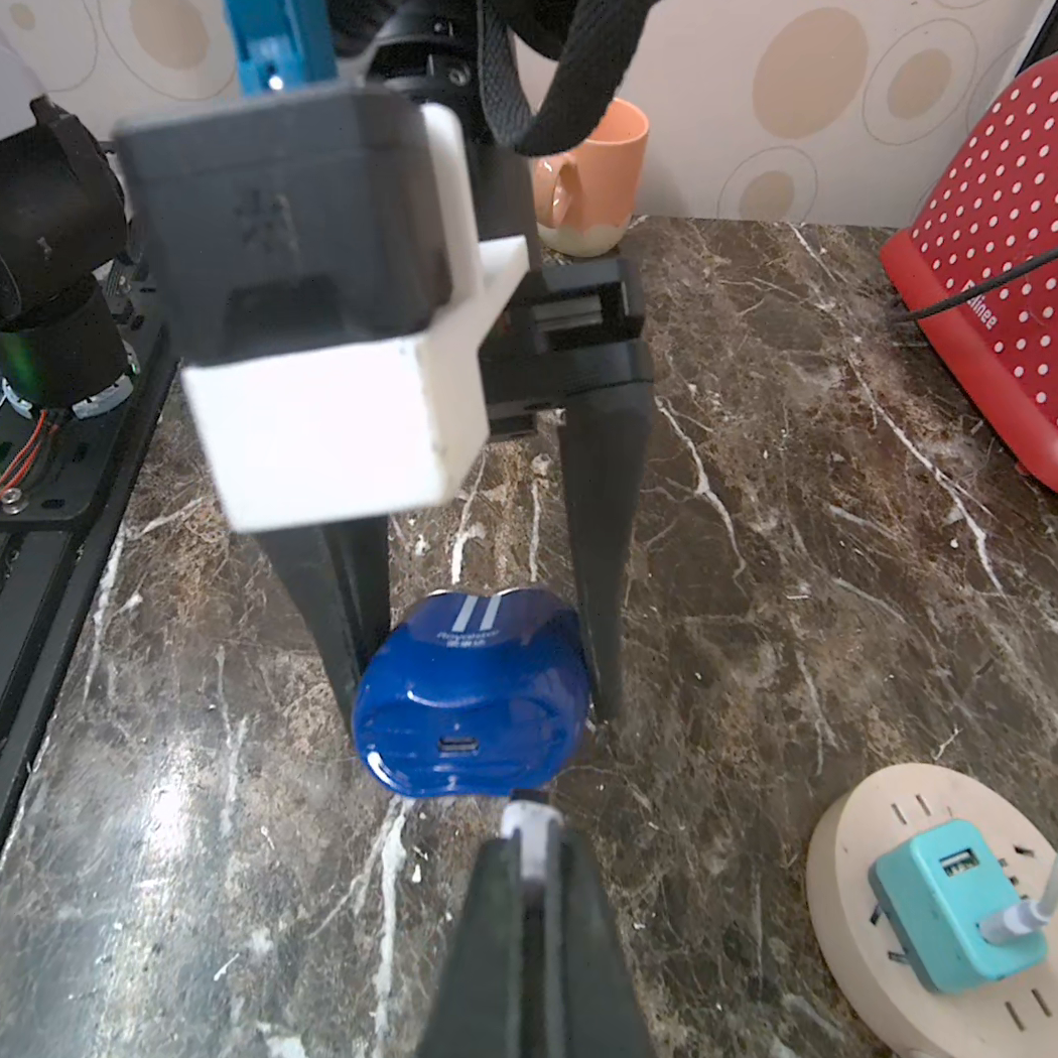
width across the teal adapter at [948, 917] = 0.044 m
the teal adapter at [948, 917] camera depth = 0.214 m
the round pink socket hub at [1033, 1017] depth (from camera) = 0.240 m
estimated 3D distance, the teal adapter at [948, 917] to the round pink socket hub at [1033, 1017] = 0.071 m
